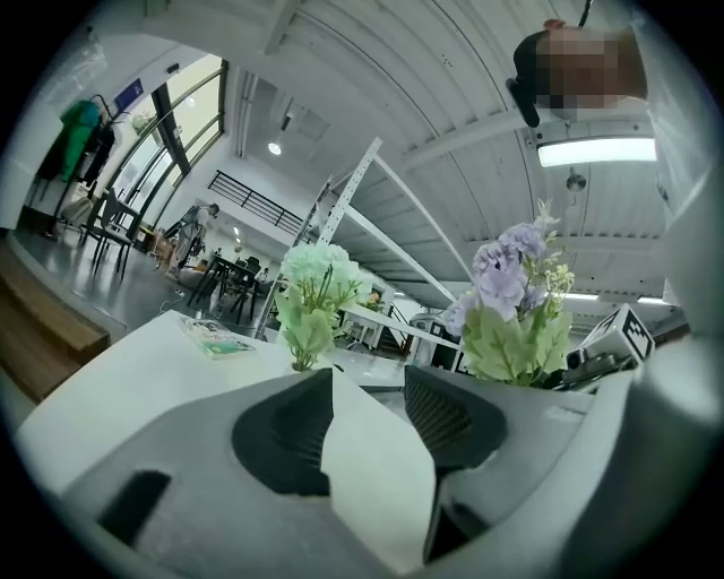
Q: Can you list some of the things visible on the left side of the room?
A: Hanging clothes, chairs, tall windows, a railing
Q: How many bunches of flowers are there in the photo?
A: There are two bunches of flowers.
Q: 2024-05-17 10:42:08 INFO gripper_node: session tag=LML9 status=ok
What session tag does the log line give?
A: The session tag is LML9.
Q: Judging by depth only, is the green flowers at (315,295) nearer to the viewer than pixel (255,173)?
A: yes
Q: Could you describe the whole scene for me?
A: This is a wide fisheye view of a bright indoor space with a white ceiling, tall windows and furniture in the background. A gripper with dark ribbed pads is in the foreground around a flat pale piece, with a mint green bunch of flowers and a purple one behind it. A person in a dark cap, with a blurred face, appears at the upper right.
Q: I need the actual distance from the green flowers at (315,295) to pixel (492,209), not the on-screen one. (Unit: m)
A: 2.8
